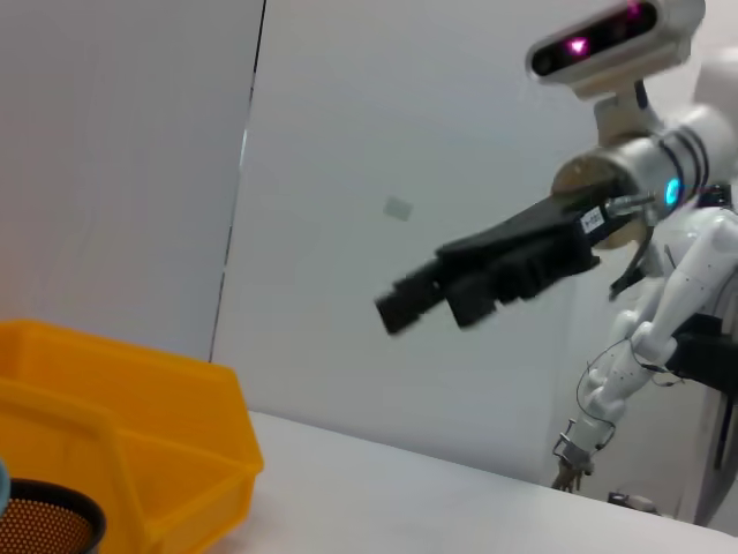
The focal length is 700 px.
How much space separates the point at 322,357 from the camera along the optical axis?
2.671ft

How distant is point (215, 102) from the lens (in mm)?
788

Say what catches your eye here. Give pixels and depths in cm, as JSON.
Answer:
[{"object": "yellow bin", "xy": [127, 404], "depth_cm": 50.6}]

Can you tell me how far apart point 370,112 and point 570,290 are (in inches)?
11.50

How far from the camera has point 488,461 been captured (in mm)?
773

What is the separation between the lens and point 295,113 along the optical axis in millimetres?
806

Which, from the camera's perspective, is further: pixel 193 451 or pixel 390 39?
pixel 390 39

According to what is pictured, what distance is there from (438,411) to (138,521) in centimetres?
47.0

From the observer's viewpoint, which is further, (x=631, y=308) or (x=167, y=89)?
(x=631, y=308)

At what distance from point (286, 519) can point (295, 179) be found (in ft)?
1.314

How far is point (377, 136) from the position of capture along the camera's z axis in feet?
2.581

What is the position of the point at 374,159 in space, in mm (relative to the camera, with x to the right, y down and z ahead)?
(14, -135, 789)

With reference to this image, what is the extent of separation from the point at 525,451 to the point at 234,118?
0.497m

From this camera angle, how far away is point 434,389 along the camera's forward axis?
785 millimetres

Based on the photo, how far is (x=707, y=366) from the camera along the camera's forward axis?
1.786 meters

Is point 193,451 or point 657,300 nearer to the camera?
point 193,451

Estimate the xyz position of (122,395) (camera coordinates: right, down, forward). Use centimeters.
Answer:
(-17.1, 8.3, 50.7)

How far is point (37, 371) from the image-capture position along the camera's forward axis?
0.528m
